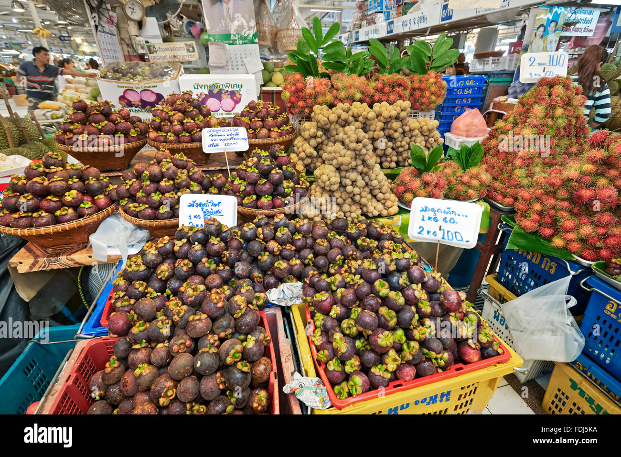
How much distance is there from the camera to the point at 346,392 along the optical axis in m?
1.03

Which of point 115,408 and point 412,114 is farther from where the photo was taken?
point 412,114

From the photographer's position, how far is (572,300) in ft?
4.86

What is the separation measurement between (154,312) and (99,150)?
1.59m

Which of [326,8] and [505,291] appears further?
[326,8]

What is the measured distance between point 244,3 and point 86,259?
4.32 meters

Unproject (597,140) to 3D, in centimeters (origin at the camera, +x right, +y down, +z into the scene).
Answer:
(165, -50, 164)

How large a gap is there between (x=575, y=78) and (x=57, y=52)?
7.68 meters

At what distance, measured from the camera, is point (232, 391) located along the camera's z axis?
0.99 metres

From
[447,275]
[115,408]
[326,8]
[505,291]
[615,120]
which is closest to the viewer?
[115,408]

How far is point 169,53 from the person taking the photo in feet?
14.0

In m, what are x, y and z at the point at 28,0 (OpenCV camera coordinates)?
(-3.95, -3.19, 4.01)

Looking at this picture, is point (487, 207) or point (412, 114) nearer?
point (487, 207)

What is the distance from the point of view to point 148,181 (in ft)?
6.05

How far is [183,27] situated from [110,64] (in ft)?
7.63

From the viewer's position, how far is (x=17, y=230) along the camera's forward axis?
157 cm

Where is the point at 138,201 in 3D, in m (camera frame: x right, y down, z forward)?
(-1.09, -0.17, 1.81)

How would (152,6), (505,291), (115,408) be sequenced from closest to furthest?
(115,408) → (505,291) → (152,6)

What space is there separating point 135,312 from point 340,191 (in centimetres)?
137

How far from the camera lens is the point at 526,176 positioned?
201 centimetres

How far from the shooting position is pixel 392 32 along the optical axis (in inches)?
185

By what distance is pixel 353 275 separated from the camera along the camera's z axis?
1.31 meters

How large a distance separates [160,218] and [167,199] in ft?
0.43
